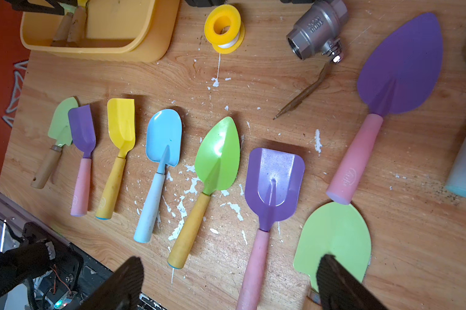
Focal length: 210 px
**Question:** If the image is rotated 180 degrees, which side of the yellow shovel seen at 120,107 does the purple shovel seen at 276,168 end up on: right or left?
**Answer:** Left

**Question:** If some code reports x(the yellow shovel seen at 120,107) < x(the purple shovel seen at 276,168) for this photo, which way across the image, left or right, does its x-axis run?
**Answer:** Right

